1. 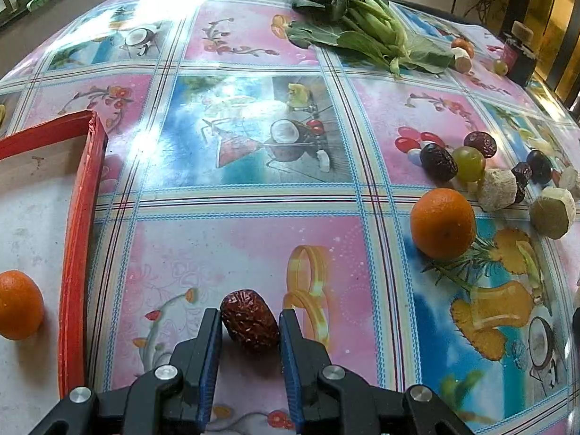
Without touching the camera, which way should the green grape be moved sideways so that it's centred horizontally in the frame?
left
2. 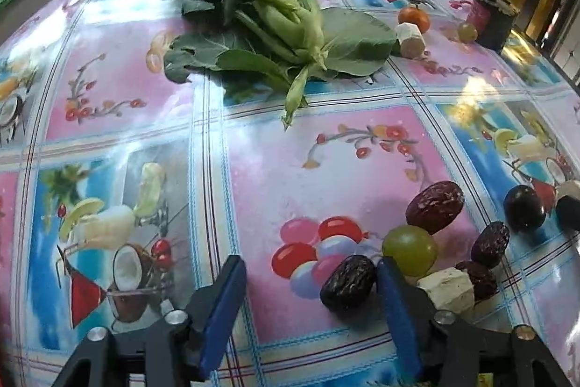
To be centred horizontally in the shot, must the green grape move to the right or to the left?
left
